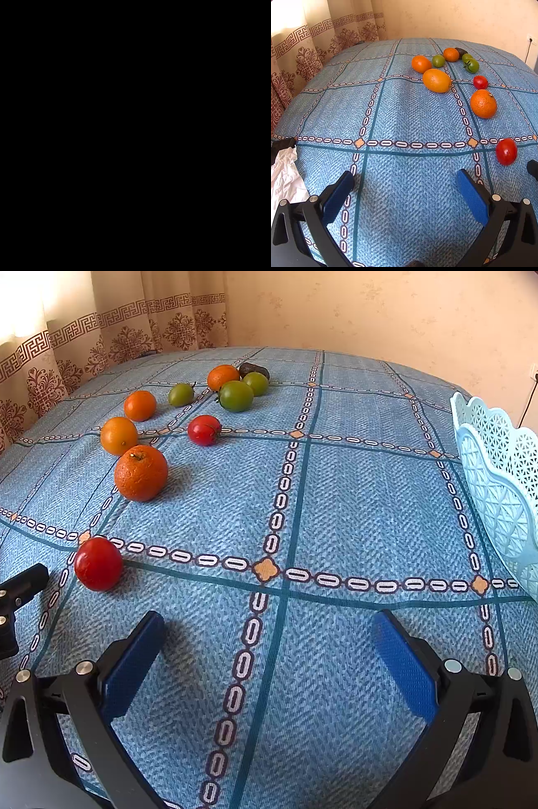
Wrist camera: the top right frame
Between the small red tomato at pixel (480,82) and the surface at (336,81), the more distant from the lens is the surface at (336,81).
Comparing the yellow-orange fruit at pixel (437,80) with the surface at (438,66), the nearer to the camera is the yellow-orange fruit at pixel (437,80).
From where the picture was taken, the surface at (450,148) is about 5.0 inches away.
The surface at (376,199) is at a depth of 3.9 inches.
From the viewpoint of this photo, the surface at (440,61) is 8.7 inches away.
